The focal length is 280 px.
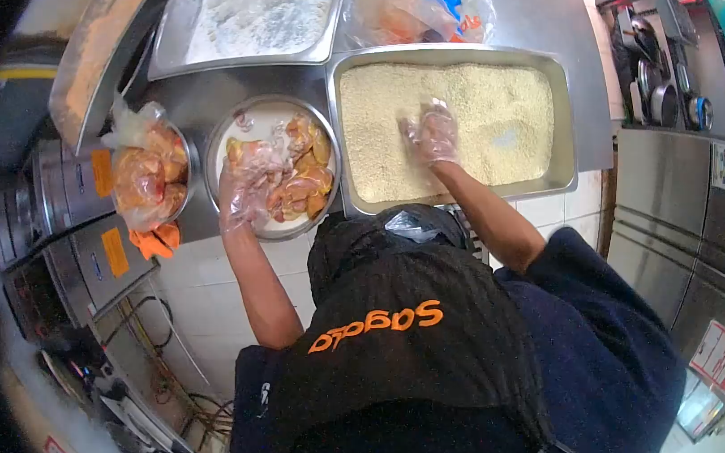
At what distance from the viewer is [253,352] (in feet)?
1.091

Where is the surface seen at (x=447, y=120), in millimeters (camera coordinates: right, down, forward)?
(164, -209, 496)

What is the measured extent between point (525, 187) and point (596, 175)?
143.3 centimetres

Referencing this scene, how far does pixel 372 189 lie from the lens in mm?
559

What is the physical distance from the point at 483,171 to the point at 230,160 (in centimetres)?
51.4

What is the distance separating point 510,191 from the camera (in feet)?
1.854

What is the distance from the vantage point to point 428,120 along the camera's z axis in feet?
1.628

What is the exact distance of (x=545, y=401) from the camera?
207mm

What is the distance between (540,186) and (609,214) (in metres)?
1.416

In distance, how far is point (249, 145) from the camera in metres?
0.411

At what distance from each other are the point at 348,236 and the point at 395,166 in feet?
0.642

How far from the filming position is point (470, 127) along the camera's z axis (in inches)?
21.25

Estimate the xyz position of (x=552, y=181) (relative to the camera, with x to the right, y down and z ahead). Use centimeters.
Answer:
(46.5, -11.1, 55.3)

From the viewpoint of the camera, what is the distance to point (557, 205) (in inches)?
56.16

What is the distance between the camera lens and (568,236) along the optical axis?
0.781ft

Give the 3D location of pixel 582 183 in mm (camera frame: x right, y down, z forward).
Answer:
(1415, -282, 1350)

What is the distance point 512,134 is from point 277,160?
510 millimetres
